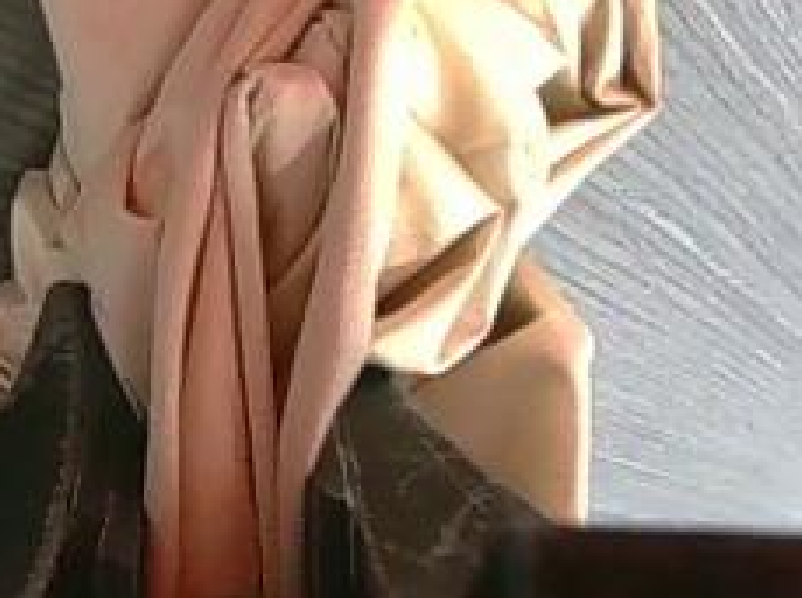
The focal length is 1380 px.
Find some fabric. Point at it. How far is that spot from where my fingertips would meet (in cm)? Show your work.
Where the fingertips would meet: pixel (220, 330), depth ≈ 14.9 cm
Fabric: pixel (355, 22), depth ≈ 11.4 cm
Forward = object depth − fingertip depth = 11.4 − 14.9 = -3.5 cm
Right of the fingertips ≈ 1.2 cm
Down from the fingertips ≈ -3.0 cm
Straight-line distance = √(forward² + right² + down²) = √((-3.5)² + 1.2² + (-3.0)²) = 4.8 cm
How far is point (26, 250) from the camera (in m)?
0.151
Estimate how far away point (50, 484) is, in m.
0.092
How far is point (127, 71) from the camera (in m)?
0.122
